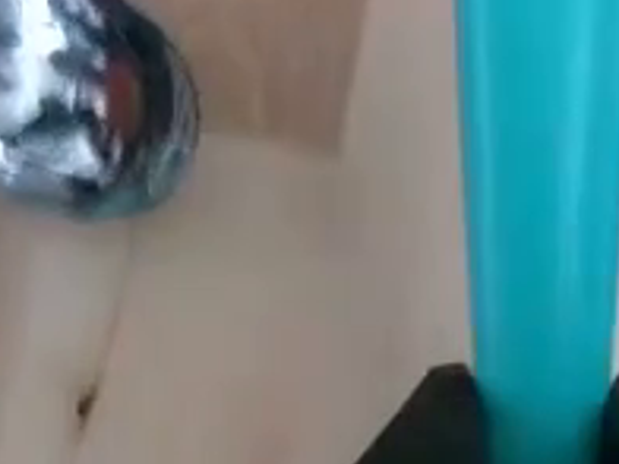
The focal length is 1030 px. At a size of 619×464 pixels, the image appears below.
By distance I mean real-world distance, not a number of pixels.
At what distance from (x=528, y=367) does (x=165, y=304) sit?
9.5 centimetres

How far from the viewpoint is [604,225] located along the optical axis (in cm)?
8.7

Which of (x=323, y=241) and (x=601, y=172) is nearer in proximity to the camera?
(x=601, y=172)

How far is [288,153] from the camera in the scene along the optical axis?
0.579ft

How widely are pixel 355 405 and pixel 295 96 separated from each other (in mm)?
53

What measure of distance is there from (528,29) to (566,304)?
0.02 m

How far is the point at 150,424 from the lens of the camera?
17.3 cm

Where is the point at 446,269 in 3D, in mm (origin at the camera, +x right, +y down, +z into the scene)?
(23, 6, 171)

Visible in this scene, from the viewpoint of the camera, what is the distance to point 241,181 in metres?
0.18

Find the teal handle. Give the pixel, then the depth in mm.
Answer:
[538,443], 91 mm

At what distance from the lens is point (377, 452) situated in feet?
0.27

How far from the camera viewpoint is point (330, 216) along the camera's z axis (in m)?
0.17

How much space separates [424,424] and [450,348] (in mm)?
82

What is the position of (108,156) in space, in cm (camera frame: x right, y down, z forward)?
(-3.0, -1.1, 15.9)

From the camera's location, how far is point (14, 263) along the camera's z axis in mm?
179

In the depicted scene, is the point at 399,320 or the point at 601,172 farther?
the point at 399,320

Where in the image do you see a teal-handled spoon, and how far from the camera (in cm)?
[538,48], 8.2 cm

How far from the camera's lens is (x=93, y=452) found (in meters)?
0.17

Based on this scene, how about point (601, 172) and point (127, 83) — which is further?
point (127, 83)
